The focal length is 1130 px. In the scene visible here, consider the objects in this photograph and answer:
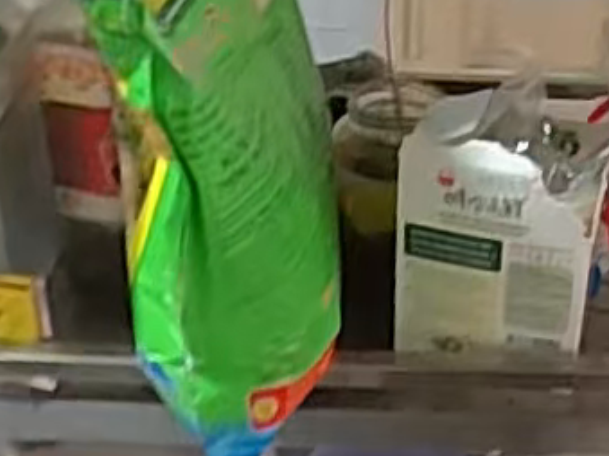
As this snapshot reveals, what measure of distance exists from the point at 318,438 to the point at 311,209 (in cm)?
27.9

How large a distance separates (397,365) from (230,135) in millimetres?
207

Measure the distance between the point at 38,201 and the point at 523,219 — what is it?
32.4cm

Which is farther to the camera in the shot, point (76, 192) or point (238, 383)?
point (76, 192)

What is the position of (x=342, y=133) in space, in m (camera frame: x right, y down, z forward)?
(0.024, -0.058, 0.707)

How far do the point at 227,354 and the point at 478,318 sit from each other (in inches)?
5.81

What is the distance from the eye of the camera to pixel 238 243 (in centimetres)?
53.6

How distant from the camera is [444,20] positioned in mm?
2076

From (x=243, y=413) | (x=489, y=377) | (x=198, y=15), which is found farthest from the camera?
(x=489, y=377)

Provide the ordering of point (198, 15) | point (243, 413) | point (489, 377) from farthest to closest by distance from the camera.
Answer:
1. point (489, 377)
2. point (243, 413)
3. point (198, 15)

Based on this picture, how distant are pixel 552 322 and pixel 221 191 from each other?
20.8 cm

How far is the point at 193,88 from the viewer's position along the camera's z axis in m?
0.495

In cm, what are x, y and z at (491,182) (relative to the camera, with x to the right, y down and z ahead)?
(9.6, -2.4, 58.0)

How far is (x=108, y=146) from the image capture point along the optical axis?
2.183ft

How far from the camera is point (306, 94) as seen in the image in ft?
2.176

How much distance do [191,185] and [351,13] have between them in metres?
1.451

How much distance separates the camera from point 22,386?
0.670m

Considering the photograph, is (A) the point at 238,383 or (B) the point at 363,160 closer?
(A) the point at 238,383

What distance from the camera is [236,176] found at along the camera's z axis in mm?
526

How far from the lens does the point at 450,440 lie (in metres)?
0.815

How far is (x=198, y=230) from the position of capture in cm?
52.8

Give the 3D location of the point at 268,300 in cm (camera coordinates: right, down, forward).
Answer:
(-1.7, 3.6, 56.1)

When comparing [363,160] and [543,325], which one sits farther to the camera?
[363,160]
